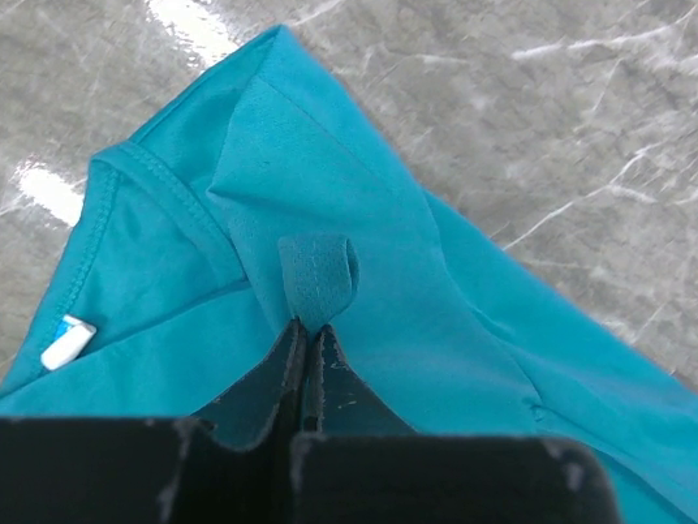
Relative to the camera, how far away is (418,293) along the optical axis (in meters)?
0.223

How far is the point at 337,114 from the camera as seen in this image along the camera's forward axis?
219mm

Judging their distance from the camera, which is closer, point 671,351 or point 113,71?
point 113,71

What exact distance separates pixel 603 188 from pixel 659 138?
0.038 m

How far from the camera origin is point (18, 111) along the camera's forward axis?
0.677 ft

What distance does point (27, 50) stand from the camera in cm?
20.3

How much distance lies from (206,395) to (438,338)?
106 millimetres

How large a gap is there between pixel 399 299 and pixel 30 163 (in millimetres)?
166

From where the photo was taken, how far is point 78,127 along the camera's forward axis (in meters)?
0.212

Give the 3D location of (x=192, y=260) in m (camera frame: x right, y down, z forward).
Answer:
(-0.071, -0.001, 0.228)

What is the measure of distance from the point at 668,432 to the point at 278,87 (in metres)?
0.259

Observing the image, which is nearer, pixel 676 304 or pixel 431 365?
pixel 431 365

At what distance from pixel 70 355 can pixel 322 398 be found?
17.5 cm

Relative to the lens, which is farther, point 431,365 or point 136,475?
point 431,365

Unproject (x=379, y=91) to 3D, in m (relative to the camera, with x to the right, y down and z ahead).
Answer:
(0.014, -0.077, 0.233)

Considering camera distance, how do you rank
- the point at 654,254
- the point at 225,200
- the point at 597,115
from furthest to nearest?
the point at 654,254, the point at 597,115, the point at 225,200

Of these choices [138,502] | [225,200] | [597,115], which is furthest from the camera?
[597,115]

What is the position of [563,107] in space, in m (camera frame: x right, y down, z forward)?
(0.104, -0.075, 0.251)

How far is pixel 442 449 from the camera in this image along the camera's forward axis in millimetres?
33

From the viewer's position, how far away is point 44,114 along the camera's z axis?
208 mm

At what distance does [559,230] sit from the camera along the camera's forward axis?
264 mm

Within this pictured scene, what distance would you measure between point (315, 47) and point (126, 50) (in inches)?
3.12

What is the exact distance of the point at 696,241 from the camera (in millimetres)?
281
